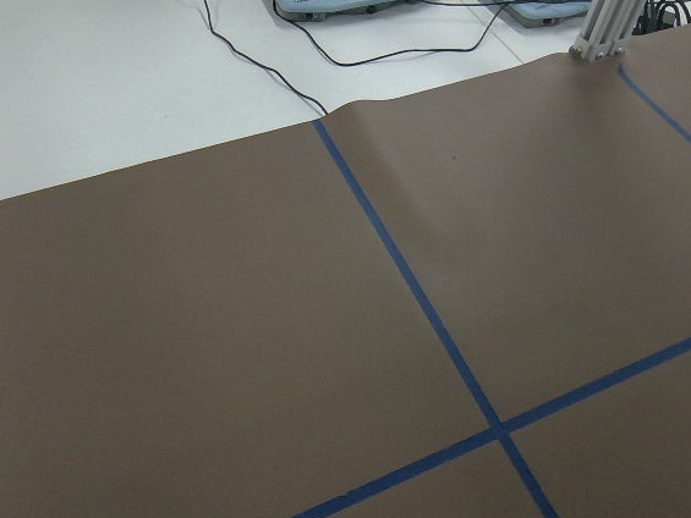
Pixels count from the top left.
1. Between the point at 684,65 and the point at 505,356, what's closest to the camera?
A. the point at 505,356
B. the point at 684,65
A. the point at 505,356
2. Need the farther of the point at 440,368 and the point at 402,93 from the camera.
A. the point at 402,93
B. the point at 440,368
A. the point at 402,93
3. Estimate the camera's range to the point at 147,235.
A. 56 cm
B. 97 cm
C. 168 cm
A. 56 cm
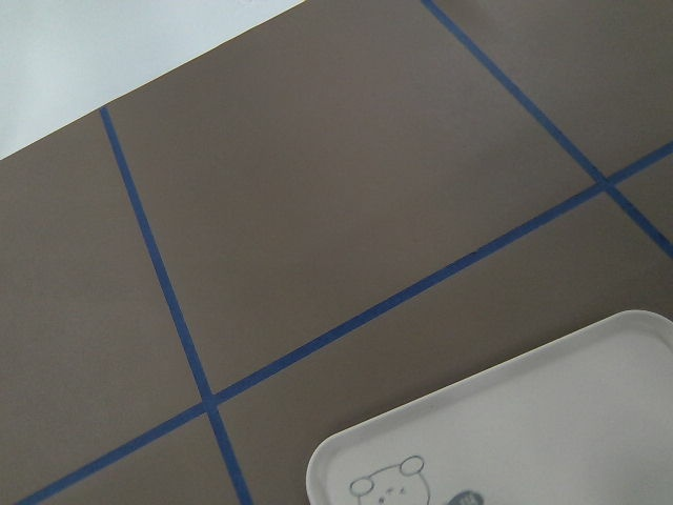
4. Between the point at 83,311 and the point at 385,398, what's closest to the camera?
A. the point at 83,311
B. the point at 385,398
B. the point at 385,398
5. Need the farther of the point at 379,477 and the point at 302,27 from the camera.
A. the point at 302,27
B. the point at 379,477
A. the point at 302,27
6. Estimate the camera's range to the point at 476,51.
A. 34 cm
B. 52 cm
B. 52 cm
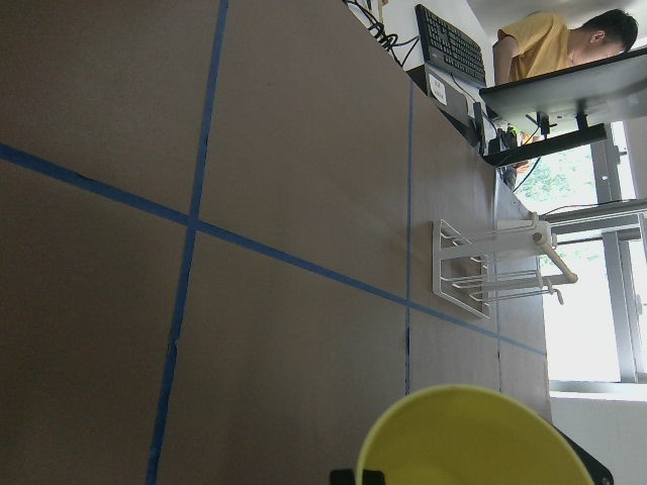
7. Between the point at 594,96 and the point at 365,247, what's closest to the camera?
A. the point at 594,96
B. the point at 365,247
B. the point at 365,247
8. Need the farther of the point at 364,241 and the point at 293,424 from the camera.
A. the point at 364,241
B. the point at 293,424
A. the point at 364,241
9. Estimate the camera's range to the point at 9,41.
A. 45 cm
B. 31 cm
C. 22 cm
B. 31 cm
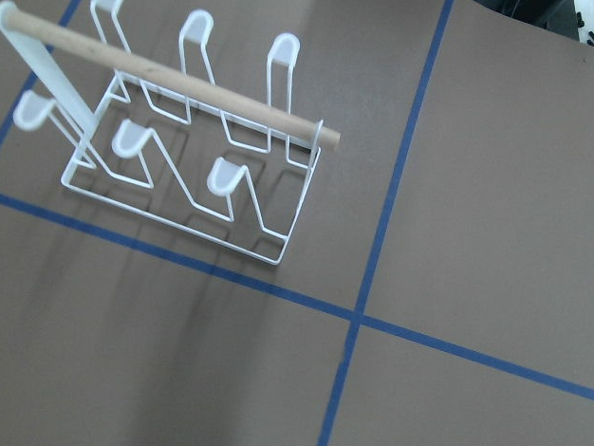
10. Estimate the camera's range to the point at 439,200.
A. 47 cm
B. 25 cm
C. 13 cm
A. 47 cm
